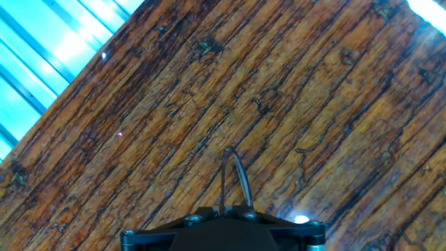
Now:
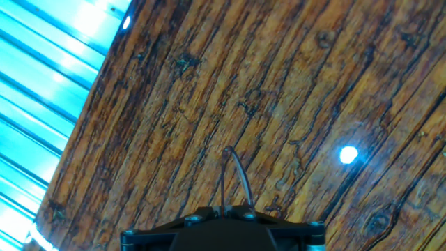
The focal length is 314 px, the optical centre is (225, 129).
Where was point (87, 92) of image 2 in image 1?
[95, 52]
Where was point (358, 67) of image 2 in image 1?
[375, 90]
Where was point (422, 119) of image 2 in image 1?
[429, 153]
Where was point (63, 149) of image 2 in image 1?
[47, 106]
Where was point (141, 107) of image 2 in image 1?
[150, 80]
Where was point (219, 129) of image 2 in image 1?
[227, 121]
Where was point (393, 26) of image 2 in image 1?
[412, 59]
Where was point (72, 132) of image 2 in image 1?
[65, 91]
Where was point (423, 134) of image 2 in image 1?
[427, 169]
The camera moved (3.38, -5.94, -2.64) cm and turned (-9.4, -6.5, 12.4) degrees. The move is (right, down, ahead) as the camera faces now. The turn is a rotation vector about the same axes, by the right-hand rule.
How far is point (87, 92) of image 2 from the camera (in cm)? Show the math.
Same point in image 1: (95, 52)
Lens distortion: small
With the camera's turn undone = (95, 52) rotated by (9.4, 6.5, -12.4) degrees = (111, 26)
Disparity in y = 26 − 92 = -66 px
Pixels from centre = 26 − 129 = -103 px
Depth = (focal length × move down − pixels from centre × move ahead) ÷ disparity = (314 × (-5.94) − (-103) × (-2.64)) ÷ (-66) = (-1865.16 − 271.92) ÷ (-66) = -2137.08 ÷ (-66) = 32.4 cm
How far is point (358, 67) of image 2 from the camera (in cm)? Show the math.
Same point in image 1: (375, 90)
Lens distortion: small
With the camera's turn undone = (375, 90) rotated by (9.4, 6.5, -12.4) degrees = (410, -7)
Disparity in y = -7 − 67 = -74 px
Pixels from centre = -7 − 129 = -136 px
Depth = (focal length × move down − pixels from centre × move ahead) ÷ disparity = (314 × (-5.94) − (-136) × (-2.64)) ÷ (-74) = (-1865.16 − 359.04) ÷ (-74) = -2224.2 ÷ (-74) = 30.1 cm
